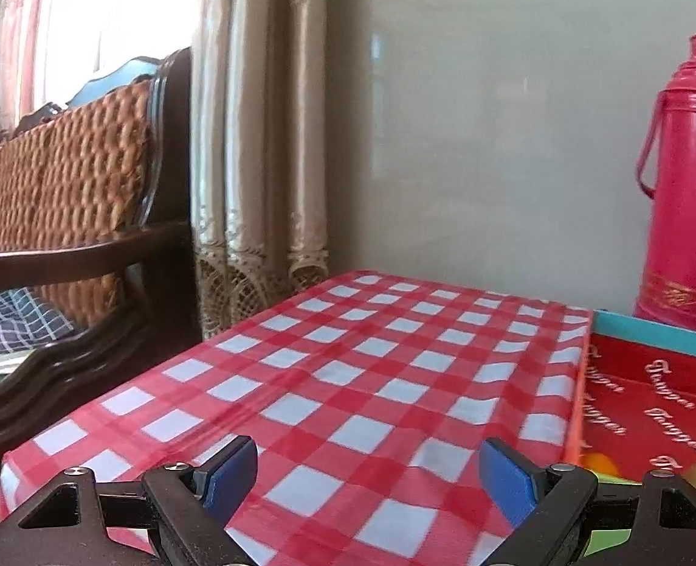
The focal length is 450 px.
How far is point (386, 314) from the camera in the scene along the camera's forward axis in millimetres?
488

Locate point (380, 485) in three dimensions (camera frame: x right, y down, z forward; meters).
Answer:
(0.017, 0.108, 0.227)

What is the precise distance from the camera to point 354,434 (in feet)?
0.905

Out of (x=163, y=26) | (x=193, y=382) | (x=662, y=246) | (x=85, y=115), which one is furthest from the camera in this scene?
(x=163, y=26)

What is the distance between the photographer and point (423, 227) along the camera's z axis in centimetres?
65.2

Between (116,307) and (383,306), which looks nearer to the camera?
(383,306)

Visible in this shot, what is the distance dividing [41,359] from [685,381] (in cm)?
79.9

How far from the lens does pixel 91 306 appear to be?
0.732m

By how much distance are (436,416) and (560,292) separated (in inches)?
14.23

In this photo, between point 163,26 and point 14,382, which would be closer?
point 14,382

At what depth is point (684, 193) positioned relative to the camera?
357 mm

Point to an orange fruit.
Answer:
[601,462]

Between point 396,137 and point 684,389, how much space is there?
19.71 inches

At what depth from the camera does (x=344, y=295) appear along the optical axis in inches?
21.64

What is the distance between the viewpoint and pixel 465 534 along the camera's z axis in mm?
188

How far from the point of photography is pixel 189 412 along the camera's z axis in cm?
29.4

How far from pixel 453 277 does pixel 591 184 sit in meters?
0.237

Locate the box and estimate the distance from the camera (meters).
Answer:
(680,408), 0.285 meters

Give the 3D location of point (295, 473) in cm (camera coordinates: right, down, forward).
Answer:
(-3.0, 10.5, 23.7)
